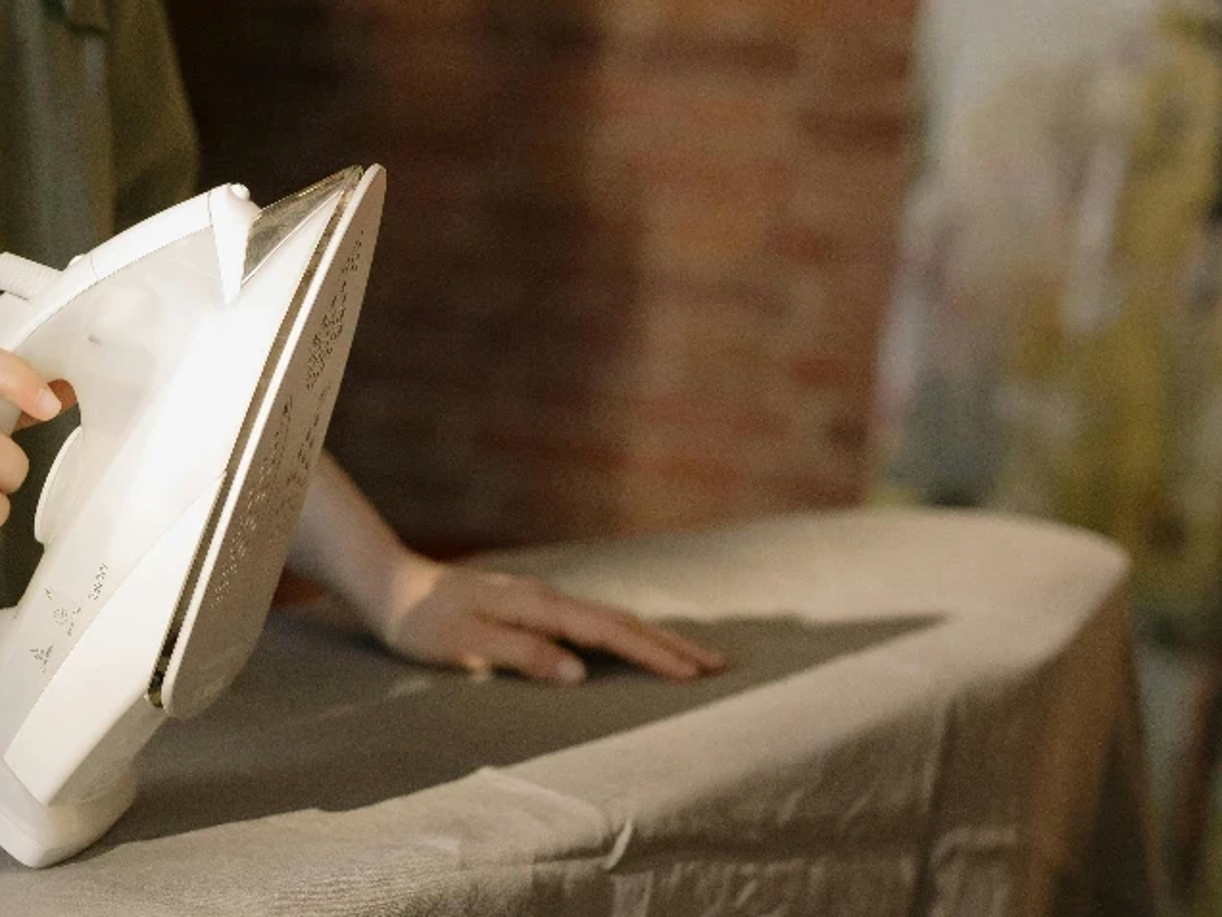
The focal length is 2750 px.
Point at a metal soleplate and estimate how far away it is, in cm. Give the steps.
Location: (271, 462)
Edge pixels: (183, 716), (375, 166)
Span in the image = √((375 − 183)² + (716 − 166)²) = 583 px
Actual span ≈ 20.3 cm
Depth = focal length × actual span / span in the image = 2750 × 20.3 / 583 = 95.8 cm
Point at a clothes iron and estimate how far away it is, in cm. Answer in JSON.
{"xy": [129, 506], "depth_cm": 96.0}
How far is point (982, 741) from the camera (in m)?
1.288
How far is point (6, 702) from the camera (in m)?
0.991
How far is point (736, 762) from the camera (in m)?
1.149
